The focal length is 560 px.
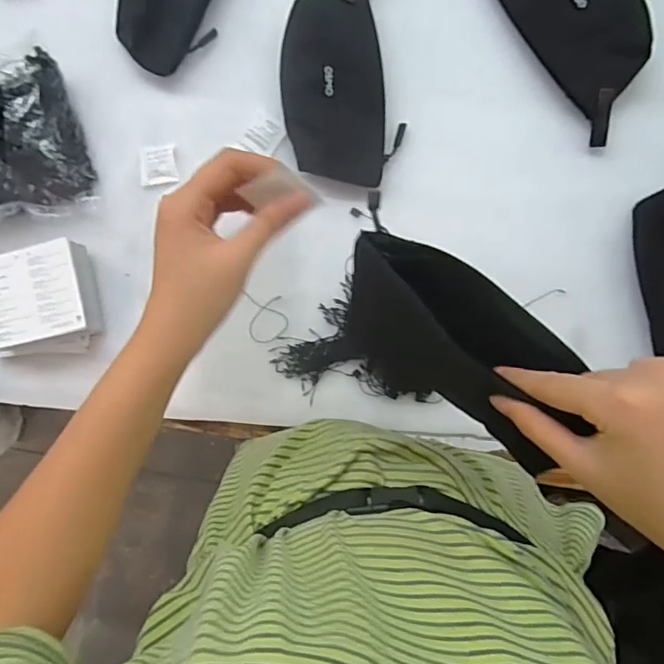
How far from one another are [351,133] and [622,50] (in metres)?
0.261

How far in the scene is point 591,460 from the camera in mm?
263

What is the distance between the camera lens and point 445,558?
315 millimetres

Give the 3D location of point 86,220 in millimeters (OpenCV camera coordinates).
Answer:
(-261, -117, 612)

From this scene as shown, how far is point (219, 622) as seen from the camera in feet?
0.795

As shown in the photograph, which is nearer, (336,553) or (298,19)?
(336,553)

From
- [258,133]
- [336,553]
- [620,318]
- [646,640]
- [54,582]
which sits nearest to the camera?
[336,553]

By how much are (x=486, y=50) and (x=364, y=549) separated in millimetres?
496

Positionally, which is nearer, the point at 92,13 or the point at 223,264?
the point at 223,264

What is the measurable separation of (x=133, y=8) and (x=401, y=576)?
23.15 inches

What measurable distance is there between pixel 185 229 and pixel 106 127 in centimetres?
35.0

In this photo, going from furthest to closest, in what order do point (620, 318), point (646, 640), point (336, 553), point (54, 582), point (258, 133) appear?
point (646, 640) > point (258, 133) > point (620, 318) > point (54, 582) > point (336, 553)

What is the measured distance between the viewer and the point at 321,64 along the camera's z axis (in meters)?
0.560

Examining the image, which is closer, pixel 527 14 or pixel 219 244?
pixel 219 244

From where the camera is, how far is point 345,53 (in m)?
0.559

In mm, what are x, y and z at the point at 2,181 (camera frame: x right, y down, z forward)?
(-321, -145, 564)

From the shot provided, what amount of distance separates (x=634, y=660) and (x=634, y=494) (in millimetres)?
714

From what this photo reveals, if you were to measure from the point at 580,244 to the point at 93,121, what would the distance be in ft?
1.671

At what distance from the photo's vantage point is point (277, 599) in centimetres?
25.4

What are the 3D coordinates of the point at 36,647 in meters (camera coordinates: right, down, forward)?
(-0.153, 0.165, 0.290)

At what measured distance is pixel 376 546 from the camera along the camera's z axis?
0.318 metres

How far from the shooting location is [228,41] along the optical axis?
592mm

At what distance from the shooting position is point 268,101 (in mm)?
582
